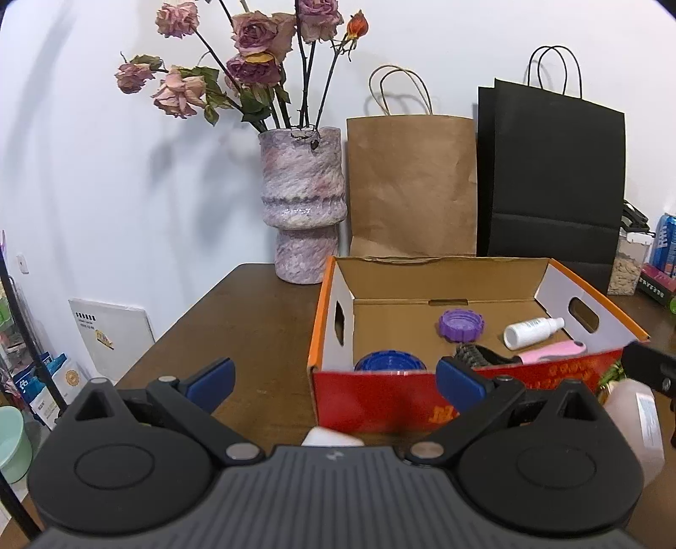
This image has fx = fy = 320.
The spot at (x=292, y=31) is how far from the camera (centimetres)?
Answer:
28.9
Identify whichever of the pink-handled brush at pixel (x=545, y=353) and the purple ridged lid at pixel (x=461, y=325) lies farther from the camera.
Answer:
purple ridged lid
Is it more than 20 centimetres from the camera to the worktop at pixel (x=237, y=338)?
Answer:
Yes
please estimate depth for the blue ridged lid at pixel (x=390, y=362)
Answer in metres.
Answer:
0.288
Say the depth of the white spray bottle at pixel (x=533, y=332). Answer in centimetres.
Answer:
30.6
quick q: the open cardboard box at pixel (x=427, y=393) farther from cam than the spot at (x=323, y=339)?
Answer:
No
